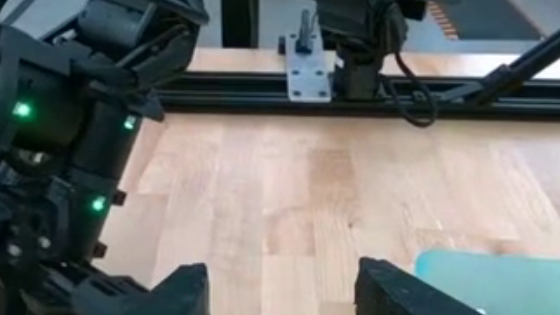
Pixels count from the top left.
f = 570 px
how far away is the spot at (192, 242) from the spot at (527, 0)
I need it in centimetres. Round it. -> 322 cm
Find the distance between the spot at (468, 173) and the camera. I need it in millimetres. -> 615 mm
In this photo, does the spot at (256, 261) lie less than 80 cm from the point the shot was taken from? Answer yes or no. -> Yes
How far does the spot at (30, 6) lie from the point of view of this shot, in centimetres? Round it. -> 317 cm
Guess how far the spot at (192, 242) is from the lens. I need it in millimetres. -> 509 mm
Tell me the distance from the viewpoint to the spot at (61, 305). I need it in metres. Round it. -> 0.35 m
